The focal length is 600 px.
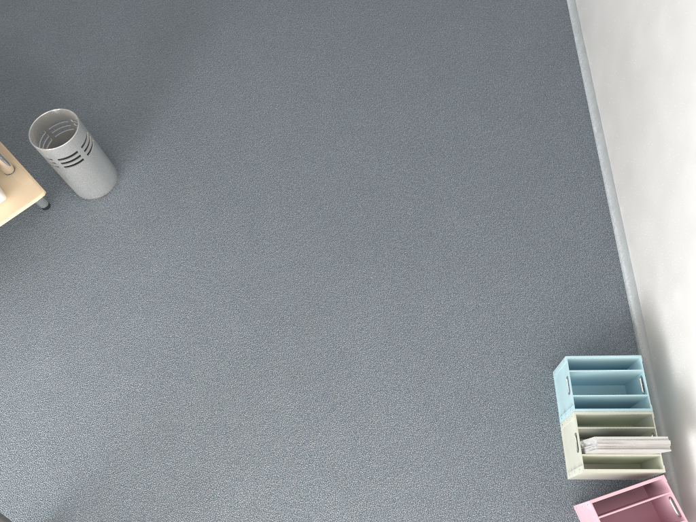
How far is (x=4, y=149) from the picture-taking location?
2.52 metres

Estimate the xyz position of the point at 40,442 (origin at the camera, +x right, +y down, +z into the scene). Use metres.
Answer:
(-1.14, 0.68, 2.24)

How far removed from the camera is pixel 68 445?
7.31ft

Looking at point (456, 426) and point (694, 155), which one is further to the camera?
point (456, 426)

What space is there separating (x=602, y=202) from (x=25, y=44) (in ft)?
9.82

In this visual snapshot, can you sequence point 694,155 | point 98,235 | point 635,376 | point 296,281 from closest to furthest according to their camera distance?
point 694,155 → point 635,376 → point 296,281 → point 98,235

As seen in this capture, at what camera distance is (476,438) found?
83.3 inches

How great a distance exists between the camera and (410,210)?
255 cm

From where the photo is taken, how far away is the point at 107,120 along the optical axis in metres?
2.91

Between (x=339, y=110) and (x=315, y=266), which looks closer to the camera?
(x=315, y=266)

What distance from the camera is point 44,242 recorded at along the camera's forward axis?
263 centimetres

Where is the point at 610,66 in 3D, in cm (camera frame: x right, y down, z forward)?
(109, -80, 250)

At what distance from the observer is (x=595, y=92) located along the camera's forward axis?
2.70 meters

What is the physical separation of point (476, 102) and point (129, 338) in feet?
6.01

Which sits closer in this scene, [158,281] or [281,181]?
[158,281]

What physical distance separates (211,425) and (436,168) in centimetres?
140

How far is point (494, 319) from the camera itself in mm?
2302

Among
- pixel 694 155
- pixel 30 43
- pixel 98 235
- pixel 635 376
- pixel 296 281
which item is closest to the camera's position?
pixel 694 155

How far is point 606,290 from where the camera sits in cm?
231

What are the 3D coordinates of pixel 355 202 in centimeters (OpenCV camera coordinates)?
(3, -25, 259)

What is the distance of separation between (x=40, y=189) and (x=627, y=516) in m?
2.46

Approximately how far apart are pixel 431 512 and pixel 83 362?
143 centimetres

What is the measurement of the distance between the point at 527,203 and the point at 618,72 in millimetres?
623
